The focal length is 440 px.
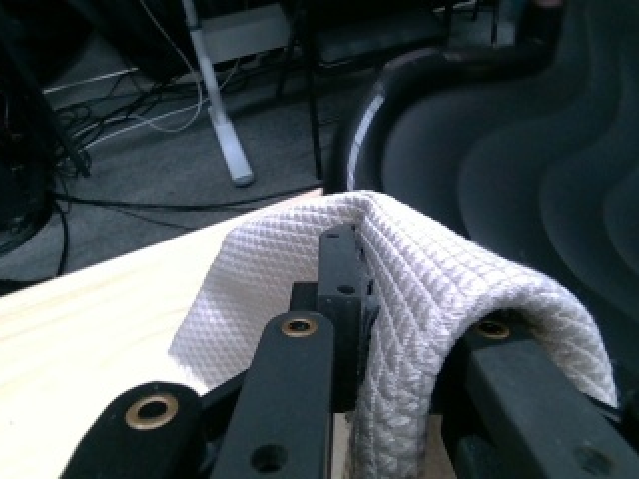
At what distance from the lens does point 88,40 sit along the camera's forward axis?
178.3 centimetres

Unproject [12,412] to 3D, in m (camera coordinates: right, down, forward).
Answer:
(-0.226, 0.128, 0.324)

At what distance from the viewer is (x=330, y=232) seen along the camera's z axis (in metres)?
0.109

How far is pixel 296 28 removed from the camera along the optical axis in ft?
3.751

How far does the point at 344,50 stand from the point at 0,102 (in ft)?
3.893

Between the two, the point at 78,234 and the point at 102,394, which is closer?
the point at 102,394

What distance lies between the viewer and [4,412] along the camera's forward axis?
325mm

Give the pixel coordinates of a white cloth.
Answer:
[428,290]

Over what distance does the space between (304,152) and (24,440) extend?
1331mm

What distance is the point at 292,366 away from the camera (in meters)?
0.063

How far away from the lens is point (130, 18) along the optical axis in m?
1.634

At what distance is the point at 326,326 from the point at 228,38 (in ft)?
5.312

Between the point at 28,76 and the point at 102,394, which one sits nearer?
the point at 102,394

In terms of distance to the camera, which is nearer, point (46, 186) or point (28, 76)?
point (28, 76)

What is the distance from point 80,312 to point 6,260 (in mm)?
1189

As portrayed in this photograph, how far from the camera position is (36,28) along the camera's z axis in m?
1.674

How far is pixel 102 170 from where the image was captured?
5.183ft

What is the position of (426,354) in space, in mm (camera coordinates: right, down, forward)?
(17, 19, 70)
